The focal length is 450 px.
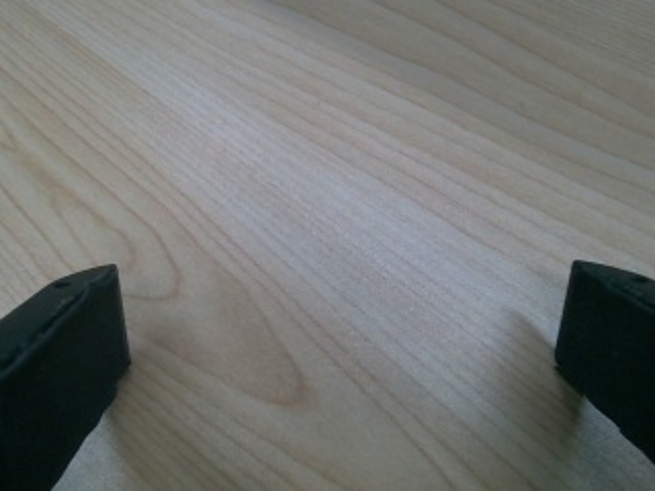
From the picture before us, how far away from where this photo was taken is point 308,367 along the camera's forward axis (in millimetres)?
95

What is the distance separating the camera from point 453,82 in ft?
0.443

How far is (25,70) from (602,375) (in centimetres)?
16.6

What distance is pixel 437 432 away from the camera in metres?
0.090

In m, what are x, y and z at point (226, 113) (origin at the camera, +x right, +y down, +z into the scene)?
(-0.029, -0.038, 0.125)

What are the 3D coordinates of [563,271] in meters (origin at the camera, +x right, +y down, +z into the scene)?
(0.056, 0.006, 0.109)

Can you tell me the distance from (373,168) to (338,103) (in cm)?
2.5

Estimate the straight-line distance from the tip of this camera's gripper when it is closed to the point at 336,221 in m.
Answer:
0.012

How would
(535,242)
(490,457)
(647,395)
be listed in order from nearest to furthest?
(647,395), (490,457), (535,242)

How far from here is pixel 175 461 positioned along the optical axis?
85mm

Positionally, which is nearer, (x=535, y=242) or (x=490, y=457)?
(x=490, y=457)

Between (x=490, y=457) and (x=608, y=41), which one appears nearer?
(x=490, y=457)

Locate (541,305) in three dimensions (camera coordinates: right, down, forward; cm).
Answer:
(4.9, 1.4, 10.4)

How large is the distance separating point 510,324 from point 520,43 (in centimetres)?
9.5

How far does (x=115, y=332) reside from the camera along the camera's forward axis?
0.073 m

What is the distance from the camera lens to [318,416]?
0.090 meters

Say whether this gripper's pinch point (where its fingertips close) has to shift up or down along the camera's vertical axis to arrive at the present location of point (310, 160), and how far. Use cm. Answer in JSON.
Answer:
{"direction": "up", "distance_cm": 2.9}

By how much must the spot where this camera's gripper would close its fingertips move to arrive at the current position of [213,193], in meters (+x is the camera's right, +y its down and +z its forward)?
(-0.032, -0.020, 0.000)

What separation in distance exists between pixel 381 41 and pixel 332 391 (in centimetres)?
10.8

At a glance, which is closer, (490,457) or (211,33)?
(490,457)

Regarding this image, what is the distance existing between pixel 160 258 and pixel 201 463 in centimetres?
4.6

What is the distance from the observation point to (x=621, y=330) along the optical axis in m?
0.072

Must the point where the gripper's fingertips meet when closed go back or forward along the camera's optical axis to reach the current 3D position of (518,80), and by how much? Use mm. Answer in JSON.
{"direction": "forward", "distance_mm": 24}

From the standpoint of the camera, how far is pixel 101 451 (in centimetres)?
8.5

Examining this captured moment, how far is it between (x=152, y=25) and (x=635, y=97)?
0.493ft

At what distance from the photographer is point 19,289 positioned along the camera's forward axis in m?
0.099

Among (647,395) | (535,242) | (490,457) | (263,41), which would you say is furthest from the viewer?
(263,41)
